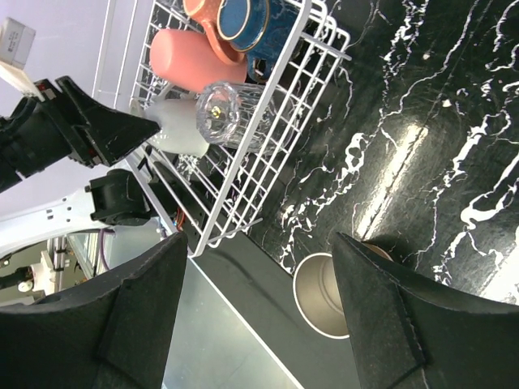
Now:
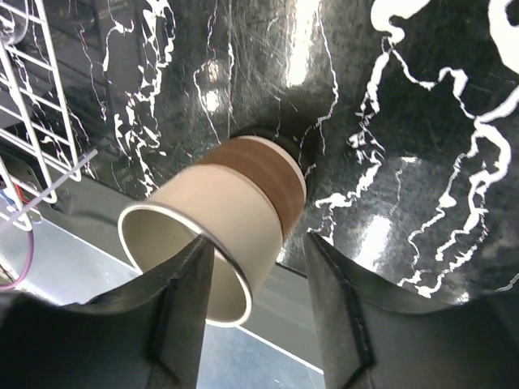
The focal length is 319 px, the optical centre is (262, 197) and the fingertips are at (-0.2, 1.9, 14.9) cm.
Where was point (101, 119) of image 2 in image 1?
[279, 204]
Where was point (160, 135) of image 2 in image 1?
[314, 226]
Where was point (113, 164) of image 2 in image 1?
[268, 231]
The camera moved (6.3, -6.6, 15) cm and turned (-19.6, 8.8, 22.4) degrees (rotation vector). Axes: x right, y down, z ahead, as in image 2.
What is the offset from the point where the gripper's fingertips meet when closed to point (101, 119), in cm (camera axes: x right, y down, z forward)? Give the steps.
Same point in image 1: (279, 204)
Lens distortion: small
Corrected for the turn = (279, 204) rotated by (19.6, -8.8, -22.4) degrees = (210, 96)
Disparity in x = 210 - 101 = 109 px
Pixels from centre = 210 - 262 = -52 px
Depth = (focal length * move right - pixels from centre * move ahead) / disparity = (319 * 6.3 - (-52) * 15) / 109 = (2009.7 - (-780)) / 109 = 2789.7 / 109 = 25.6 cm
Right of the camera ≈ -13.1 cm
Down from the camera ≈ -6.4 cm
Offset = (right, down, depth) - fingertips = (-13.1, -6.4, 25.6) - (-0.2, 1.9, 14.9) = (-12.9, -8.3, 10.7) cm
Between the fingers? no
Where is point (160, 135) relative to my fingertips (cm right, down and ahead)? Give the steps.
Same point in image 1: (314, 226)
Lens distortion: small
Corrected for the turn = (314, 226) rotated by (19.6, -8.8, -22.4) degrees = (252, 105)
Disparity in x = 252 - 160 = 92 px
Pixels from centre = 252 - 262 = -10 px
Depth = (focal length * move right - pixels from centre * move ahead) / disparity = (319 * 6.3 - (-10) * 15) / 92 = (2009.7 - (-150)) / 92 = 2159.7 / 92 = 23.5 cm
Right of the camera = (x - centre x) * depth / focal length = (160 - 262) * 23.5 / 319 = -7.5 cm
Down from the camera = (y - centre y) * depth / focal length = (135 - 197) * 23.5 / 319 = -4.6 cm
Offset = (right, down, depth) - fingertips = (-7.5, -4.6, 23.5) - (-0.2, 1.9, 14.9) = (-7.3, -6.5, 8.6) cm
Between the fingers? no
